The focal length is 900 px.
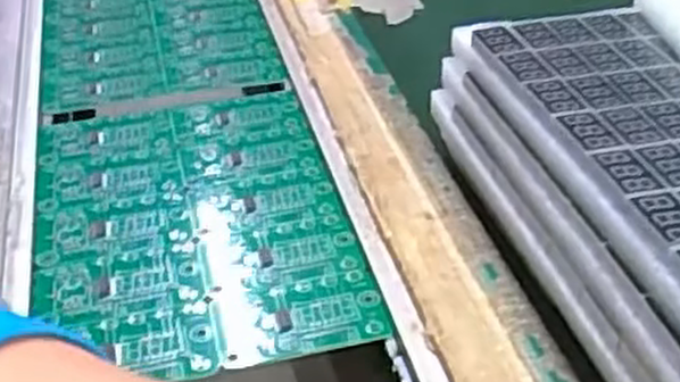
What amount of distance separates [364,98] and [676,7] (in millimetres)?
151

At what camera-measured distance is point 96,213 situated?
39.0cm

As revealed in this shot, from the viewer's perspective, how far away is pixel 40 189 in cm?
40.9

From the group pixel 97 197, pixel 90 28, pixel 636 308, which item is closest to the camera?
pixel 636 308

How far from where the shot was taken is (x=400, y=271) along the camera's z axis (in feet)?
1.112

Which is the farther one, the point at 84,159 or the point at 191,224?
the point at 84,159

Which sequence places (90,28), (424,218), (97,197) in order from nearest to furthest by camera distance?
(424,218), (97,197), (90,28)

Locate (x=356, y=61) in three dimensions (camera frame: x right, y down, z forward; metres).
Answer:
(0.009, -0.068, 0.472)

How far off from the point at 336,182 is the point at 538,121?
115 mm

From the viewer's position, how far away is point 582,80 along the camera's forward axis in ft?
1.043

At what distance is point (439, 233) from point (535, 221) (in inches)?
2.06

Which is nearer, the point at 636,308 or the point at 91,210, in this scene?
the point at 636,308

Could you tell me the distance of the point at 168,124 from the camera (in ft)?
1.463

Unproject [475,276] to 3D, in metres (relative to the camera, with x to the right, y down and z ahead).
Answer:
(0.050, 0.031, 0.330)

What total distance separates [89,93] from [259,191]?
137mm

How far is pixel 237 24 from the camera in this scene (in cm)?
53.9

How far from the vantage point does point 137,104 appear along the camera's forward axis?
1.525 ft

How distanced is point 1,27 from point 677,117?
38.1 cm

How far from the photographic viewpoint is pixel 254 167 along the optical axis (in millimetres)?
413

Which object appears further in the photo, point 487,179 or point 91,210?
point 91,210

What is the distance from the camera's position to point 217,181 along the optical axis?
1.328ft

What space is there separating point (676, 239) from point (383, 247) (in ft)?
0.427

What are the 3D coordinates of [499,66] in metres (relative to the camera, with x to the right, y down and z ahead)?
(0.060, -0.047, 0.335)
